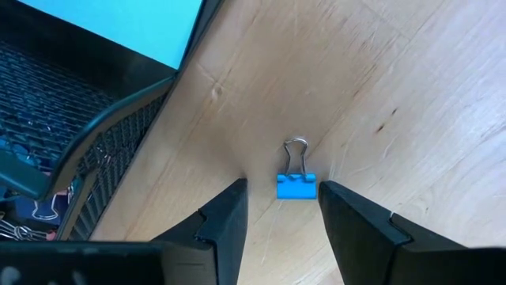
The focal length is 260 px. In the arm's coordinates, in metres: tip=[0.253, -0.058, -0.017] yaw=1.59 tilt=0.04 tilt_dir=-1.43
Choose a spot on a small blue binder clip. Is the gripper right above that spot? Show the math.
Small blue binder clip: pixel (296, 185)
Spot straight below the gripper: (278, 189)
Offset right in the image ≈ 0.007 m
Offset up in the image ≈ 0.003 m
Image right, in the arm's axes = (cos(yaw), sin(yaw)) = (cos(1.59), sin(1.59)) = (-0.019, 1.000)
Image up, in the arm's axes = (-sin(yaw), cos(yaw)) = (-1.000, -0.019)
Move = offset right * image right + offset up * image up = 0.007 * (-0.019, 1.000) + 0.003 * (-1.000, -0.019) = (-0.003, 0.007) m
New position = tip + move = (0.253, -0.058) + (-0.003, 0.007) = (0.250, -0.051) m
Distance to move = sqrt((-0.003)^2 + 0.007^2) = 0.008 m
Lined up (within 0.02 m)? 0.008 < 0.02, so yes
